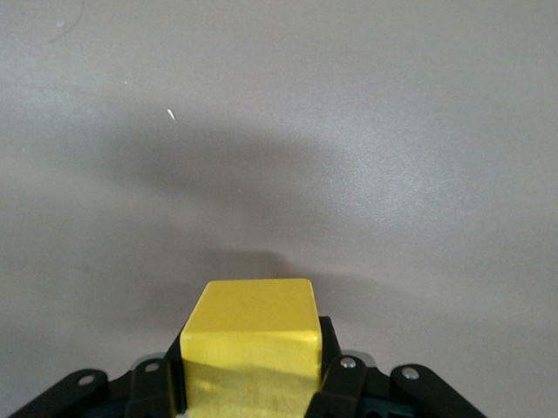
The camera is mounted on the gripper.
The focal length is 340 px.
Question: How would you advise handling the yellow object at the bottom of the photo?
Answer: Grip it evenly on opposite flat sides so that it doesn't twist or slip.

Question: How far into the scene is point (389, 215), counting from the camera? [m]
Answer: 0.197 m

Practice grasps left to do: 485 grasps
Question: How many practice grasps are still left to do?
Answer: 485 grasps

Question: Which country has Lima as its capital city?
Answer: Lima is the capital city of Peru.

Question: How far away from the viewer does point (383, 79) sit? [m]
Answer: 0.188 m

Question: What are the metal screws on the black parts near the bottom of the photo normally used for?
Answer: They are normally used to fasten parts together.

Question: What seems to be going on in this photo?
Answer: A black gripper seems to be holding a yellow block over a plain grey surface.

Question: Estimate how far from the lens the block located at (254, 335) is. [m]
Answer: 0.117 m

